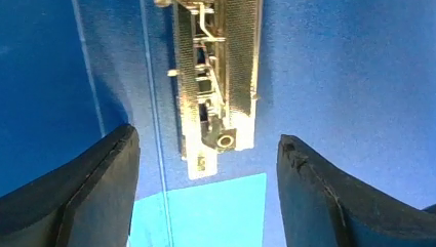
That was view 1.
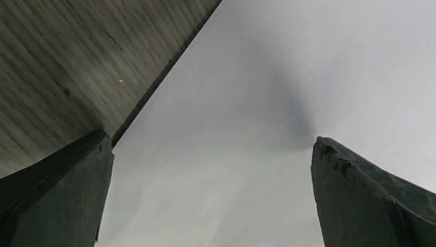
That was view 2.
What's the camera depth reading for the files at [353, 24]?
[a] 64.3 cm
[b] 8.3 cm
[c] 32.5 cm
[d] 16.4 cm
d
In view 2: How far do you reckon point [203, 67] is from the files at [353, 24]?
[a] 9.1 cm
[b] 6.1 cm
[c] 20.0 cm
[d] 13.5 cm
b
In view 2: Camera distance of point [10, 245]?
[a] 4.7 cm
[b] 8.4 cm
b
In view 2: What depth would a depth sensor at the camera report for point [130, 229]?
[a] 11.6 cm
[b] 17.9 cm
b
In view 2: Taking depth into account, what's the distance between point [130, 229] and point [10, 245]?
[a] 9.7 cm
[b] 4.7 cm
a
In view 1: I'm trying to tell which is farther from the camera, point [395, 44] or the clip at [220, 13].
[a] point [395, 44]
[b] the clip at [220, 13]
a
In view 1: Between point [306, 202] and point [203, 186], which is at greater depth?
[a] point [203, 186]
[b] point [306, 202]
a
